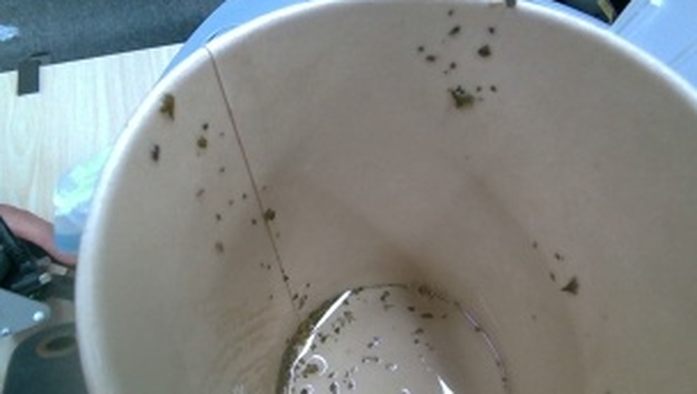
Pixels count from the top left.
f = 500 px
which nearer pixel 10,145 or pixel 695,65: pixel 695,65
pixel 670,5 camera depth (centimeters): 18.4
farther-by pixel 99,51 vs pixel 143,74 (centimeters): 90.8
